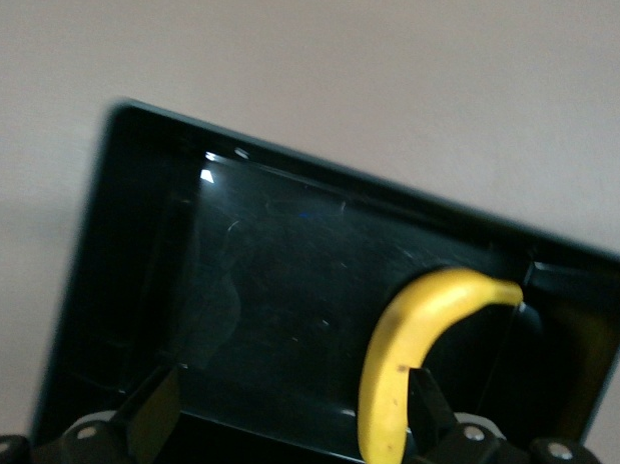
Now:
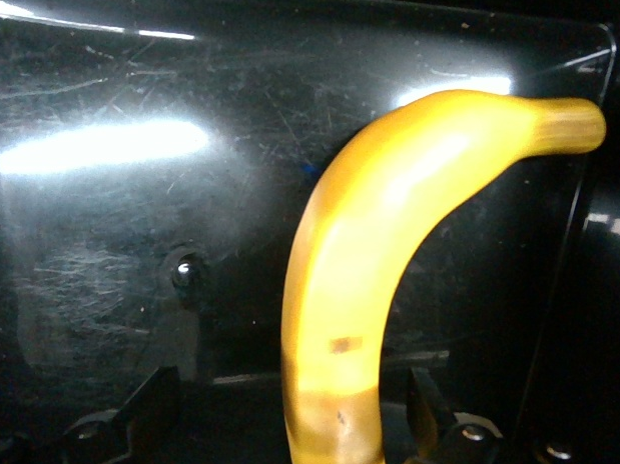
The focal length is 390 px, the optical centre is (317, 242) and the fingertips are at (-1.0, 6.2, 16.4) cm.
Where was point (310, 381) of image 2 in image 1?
[385, 383]
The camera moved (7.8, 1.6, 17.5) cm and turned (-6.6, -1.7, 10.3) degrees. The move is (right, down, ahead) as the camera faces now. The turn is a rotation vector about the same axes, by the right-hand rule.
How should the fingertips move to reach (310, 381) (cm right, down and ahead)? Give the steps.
Match in image 1: (385, 383)
Lens distortion: small
With the camera's turn undone = (385, 383) rotated by (6.6, 1.7, -10.3) degrees = (414, 320)
Parallax in x = 414 - 310 = 104 px
Pixels from centre = 414 - 317 = 97 px
Depth = (focal length * move right - pixels from centre * move ahead) / parallax = (390 * 7.8 - 97 * 17.5) / 104 = (3042 - 1697.5) / 104 = 1344.5 / 104 = 12.9 cm
Right of the camera = (x - centre x) * depth / focal length = (310 - 317) * 12.9 / 390 = -0.2 cm
Down from the camera = (y - centre y) * depth / focal length = (381 - 242) * 12.9 / 390 = 4.6 cm
Offset = (right, down, depth) - fingertips = (-0.2, 4.6, 12.9) - (-1.0, 6.2, 16.4) = (0.8, -1.6, -3.5) cm
Is that point where the fingertips would close? no
